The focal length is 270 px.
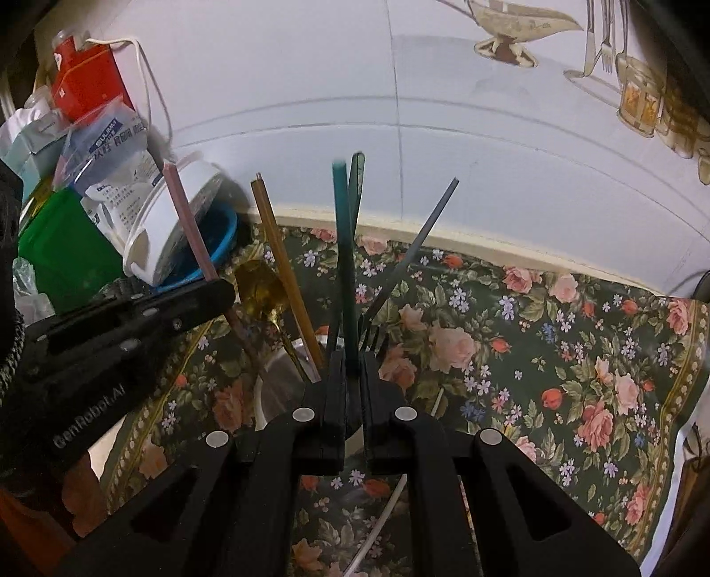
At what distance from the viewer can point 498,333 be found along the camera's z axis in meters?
0.272

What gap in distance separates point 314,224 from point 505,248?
257 millimetres

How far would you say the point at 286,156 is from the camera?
308 mm

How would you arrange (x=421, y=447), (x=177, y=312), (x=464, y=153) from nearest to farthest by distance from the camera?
(x=421, y=447) < (x=177, y=312) < (x=464, y=153)

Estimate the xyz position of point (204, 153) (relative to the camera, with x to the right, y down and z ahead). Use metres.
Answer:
(-0.217, -0.214, 0.338)

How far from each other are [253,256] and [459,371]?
31.9cm

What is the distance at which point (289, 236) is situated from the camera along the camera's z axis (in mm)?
402

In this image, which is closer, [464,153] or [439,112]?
[439,112]

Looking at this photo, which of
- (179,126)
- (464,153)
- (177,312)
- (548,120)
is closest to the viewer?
(177,312)

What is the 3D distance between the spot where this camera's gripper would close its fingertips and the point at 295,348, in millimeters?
79

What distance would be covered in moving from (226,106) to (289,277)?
26.7 centimetres

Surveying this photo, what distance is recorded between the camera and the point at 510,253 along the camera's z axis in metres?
0.289

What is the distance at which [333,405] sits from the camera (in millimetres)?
84

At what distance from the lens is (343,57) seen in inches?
7.31

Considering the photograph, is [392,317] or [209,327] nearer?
[392,317]

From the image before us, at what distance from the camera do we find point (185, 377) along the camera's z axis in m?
0.293

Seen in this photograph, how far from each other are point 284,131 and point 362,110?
102mm

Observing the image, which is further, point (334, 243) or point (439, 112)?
point (334, 243)

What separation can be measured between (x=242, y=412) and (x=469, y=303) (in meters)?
0.284

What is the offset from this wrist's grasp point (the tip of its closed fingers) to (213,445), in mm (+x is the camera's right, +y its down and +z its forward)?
(-39, 6, -67)

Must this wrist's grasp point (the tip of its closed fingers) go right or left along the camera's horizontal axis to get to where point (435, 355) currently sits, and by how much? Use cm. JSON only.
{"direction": "right", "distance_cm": 9.1}

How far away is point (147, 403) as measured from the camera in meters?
0.274

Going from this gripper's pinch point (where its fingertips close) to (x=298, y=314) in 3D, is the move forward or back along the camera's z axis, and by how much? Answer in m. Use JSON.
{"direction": "forward", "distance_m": 0.051}

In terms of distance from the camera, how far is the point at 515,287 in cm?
29.1

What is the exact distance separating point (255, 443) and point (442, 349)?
24.1 cm

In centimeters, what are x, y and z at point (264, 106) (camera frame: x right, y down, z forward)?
(-9.5, -21.6, 25.3)

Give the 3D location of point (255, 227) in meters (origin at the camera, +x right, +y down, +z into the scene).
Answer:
(-0.145, -0.105, 0.412)
